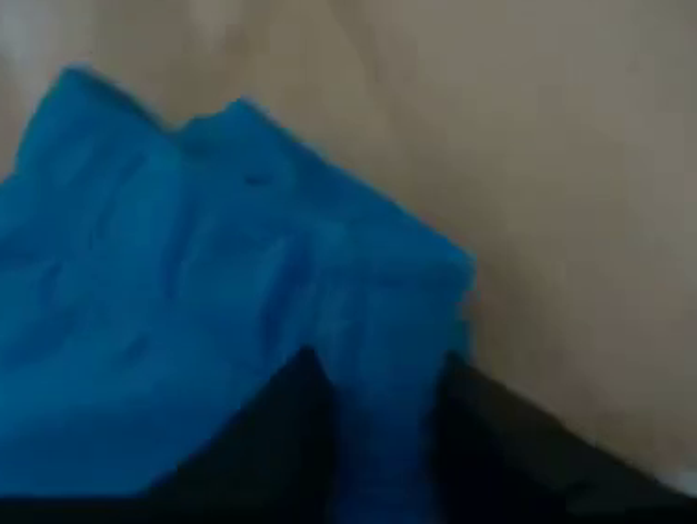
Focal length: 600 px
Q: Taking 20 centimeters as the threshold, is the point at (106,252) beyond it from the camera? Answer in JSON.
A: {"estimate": false}
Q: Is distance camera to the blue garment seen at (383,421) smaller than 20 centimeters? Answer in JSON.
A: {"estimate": true}
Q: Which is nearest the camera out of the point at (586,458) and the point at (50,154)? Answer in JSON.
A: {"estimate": "point at (586,458)"}
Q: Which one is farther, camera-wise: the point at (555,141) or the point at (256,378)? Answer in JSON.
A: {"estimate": "point at (555,141)"}
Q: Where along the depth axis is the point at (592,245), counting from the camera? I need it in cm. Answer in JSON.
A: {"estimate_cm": 13.0}
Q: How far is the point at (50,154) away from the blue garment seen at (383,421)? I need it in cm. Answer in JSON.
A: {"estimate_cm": 9.7}
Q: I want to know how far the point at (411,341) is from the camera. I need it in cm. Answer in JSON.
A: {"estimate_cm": 10.2}
